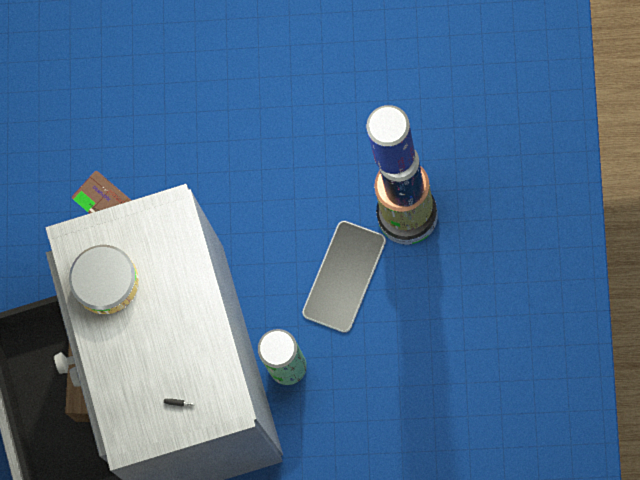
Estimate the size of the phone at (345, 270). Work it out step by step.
Physical size: about 15.0 cm
Edges: (324, 325), (363, 228)
Size in the image = sqrt((363 - 324)^2 + (325 - 228)^2) = 105 px
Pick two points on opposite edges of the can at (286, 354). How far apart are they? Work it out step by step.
Physical size: about 5.1 cm
Edges: (265, 366), (299, 348)
Size in the image = sqrt((299 - 265)^2 + (366 - 348)^2) = 38 px
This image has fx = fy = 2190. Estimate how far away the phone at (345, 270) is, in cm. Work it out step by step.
Depth = focal length * physical size / size in the image = 2190 * 15.0 / 105 = 312.9 cm
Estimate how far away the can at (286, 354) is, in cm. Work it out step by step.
Depth = focal length * physical size / size in the image = 2190 * 5.1 / 38 = 293.9 cm
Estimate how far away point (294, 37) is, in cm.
317.7
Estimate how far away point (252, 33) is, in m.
3.185
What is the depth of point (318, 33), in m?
3.175
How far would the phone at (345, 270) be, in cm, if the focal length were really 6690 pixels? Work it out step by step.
Depth = focal length * physical size / size in the image = 6690 * 15.0 / 105 = 955.7 cm
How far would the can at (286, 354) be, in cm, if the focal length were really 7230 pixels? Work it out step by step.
Depth = focal length * physical size / size in the image = 7230 * 5.1 / 38 = 970.3 cm
